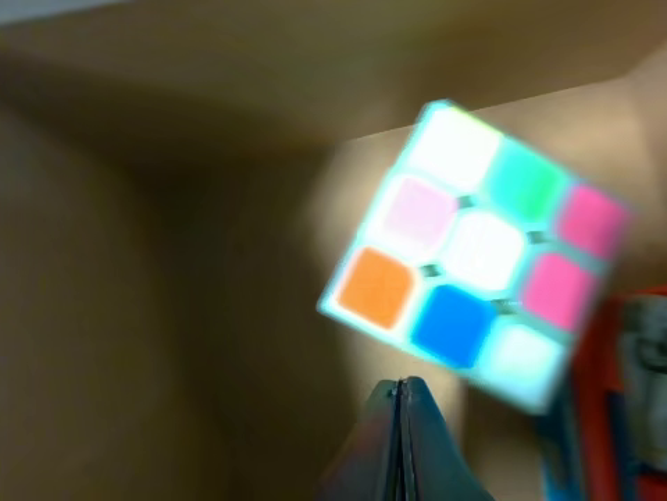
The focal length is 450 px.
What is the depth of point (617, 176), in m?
0.173
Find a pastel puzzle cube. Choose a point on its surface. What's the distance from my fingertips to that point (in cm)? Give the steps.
Where the fingertips would meet: pixel (396, 414), depth ≈ 9.5 cm
Pastel puzzle cube: pixel (471, 273), depth ≈ 10.3 cm
Ahead = object depth - fingertip depth = 10.3 - 9.5 = 0.8 cm
Right of the fingertips ≈ 1.7 cm
Down from the fingertips ≈ -2.9 cm
Total distance = √(ahead² + right² + down²) = √(0.8² + 1.7² + (-2.9)²) = 3.5 cm
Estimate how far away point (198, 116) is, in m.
0.112
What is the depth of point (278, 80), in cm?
10.7
